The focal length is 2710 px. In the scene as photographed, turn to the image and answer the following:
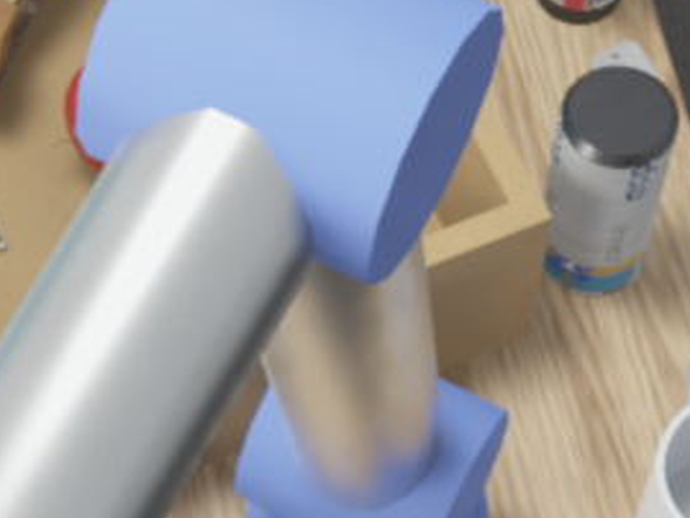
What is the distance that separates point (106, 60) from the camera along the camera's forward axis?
731mm

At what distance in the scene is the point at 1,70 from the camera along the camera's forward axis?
4.416 ft

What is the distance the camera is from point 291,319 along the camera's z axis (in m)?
0.873

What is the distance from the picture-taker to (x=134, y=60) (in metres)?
0.728

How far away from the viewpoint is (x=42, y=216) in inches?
52.45

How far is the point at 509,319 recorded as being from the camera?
1.284 m

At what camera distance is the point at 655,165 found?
1214mm
